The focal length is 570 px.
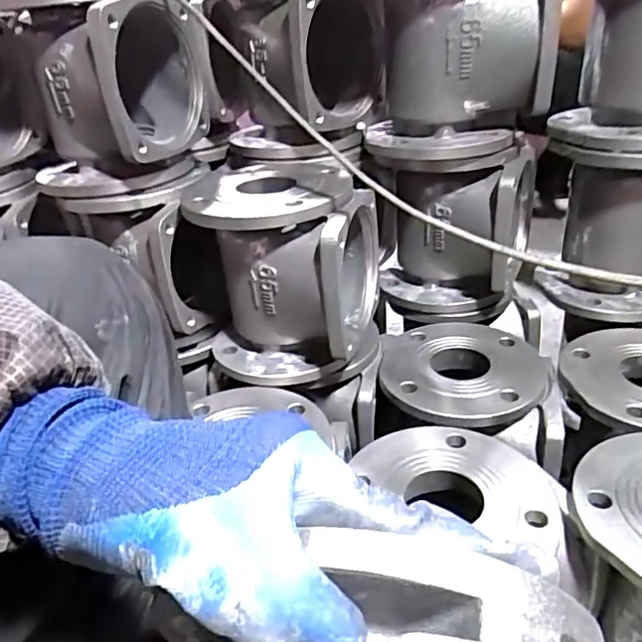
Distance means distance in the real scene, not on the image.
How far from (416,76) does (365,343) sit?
0.299 metres

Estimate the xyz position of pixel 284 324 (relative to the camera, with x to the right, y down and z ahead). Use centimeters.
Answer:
(-3.9, 0.4, 61.2)

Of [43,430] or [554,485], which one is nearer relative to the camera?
[43,430]

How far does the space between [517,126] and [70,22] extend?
1.585 feet

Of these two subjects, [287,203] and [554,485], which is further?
[287,203]

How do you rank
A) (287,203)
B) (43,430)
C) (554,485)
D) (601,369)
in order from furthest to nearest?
(601,369)
(287,203)
(554,485)
(43,430)

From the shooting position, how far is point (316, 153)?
68.4 cm

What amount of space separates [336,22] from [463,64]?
0.486 ft

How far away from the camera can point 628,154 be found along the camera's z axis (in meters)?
0.581

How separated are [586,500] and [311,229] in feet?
1.111

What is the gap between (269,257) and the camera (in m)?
0.575

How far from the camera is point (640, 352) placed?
61.2 cm

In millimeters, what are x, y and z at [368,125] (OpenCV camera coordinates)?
(59, -243, 716)

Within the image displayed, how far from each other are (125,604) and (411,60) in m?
0.571

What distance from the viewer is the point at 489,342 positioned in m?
0.661

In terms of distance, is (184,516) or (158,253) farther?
(158,253)

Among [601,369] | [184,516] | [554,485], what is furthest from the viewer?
[601,369]

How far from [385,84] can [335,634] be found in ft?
2.167

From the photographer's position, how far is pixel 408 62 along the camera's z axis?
623 mm

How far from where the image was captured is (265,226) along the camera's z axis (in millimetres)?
538

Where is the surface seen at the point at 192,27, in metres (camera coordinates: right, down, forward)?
(-0.137, -0.312, 0.610)

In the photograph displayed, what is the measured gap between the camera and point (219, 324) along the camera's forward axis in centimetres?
69.8

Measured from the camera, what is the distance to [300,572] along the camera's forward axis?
0.176m
